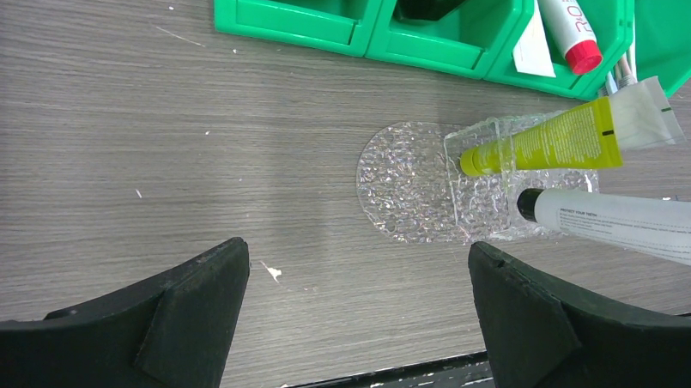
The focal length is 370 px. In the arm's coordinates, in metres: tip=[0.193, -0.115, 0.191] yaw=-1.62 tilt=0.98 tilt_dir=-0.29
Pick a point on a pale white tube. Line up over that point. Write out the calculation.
Pale white tube: at (675, 231)
Where the gripper would land: (289, 236)
Offset right in the image ≈ 0.183 m
Offset up in the image ≈ 0.007 m
Image right, in the arm's axes = (cos(yaw), sin(yaw)) = (cos(-1.62), sin(-1.62)) = (-0.049, -0.999)
Image up, in the arm's axes = (-sin(yaw), cos(yaw)) = (0.999, -0.049)
Move = offset right × image right + offset up × image up = 0.183 × (-0.049, -0.999) + 0.007 × (0.999, -0.049) = (-0.002, -0.183) m
New position = tip + move = (0.193, -0.115) + (-0.002, -0.183) = (0.191, -0.298) m
Length of the move = √((-0.002)² + (-0.183)²) = 0.183 m
Lined up to begin with (within 0.02 m)? 0.183 ≥ 0.02, so no
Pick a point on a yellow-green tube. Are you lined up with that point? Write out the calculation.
Yellow-green tube: at (572, 141)
Where the gripper would land: (289, 236)
Offset right in the image ≈ 0.175 m
Offset up in the image ≈ 0.069 m
Image right, in the arm's axes = (cos(yaw), sin(yaw)) = (cos(-1.62), sin(-1.62)) = (-0.049, -0.999)
Image up, in the arm's axes = (-sin(yaw), cos(yaw)) = (0.999, -0.049)
Move = offset right × image right + offset up × image up = 0.175 × (-0.049, -0.999) + 0.069 × (0.999, -0.049) = (0.060, -0.178) m
New position = tip + move = (0.193, -0.115) + (0.060, -0.178) = (0.253, -0.293) m
Length of the move = √(0.060² + (-0.178)²) = 0.188 m
Lined up (within 0.02 m)? 0.188 ≥ 0.02, so no
